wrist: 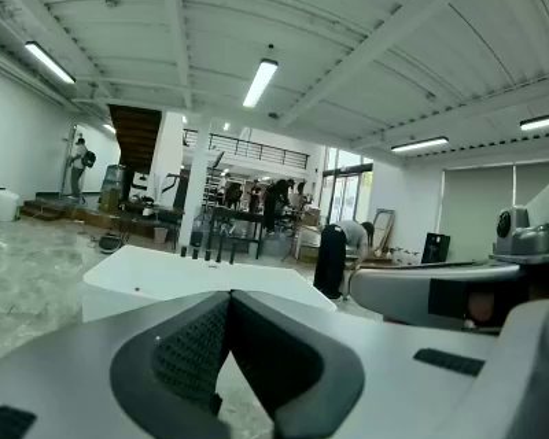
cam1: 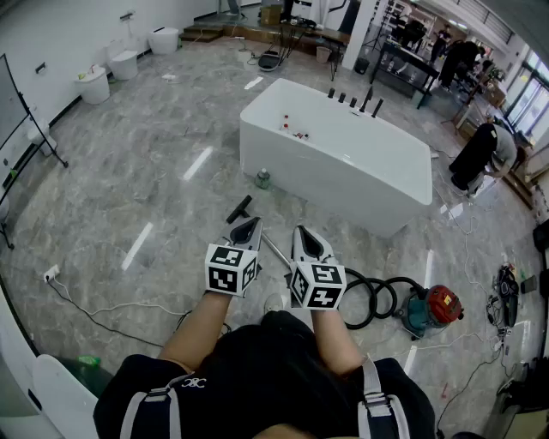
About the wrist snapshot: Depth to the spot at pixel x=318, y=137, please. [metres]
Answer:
4.5 m
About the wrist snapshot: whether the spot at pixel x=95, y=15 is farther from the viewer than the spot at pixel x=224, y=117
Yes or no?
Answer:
no
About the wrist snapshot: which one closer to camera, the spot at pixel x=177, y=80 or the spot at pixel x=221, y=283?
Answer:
the spot at pixel x=221, y=283
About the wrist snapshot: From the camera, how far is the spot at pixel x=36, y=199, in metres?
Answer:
2.6 m
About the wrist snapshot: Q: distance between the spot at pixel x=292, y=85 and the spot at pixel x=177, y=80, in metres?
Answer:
1.9 m
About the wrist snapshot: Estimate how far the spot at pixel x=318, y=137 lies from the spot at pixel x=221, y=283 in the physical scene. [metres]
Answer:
4.0 m
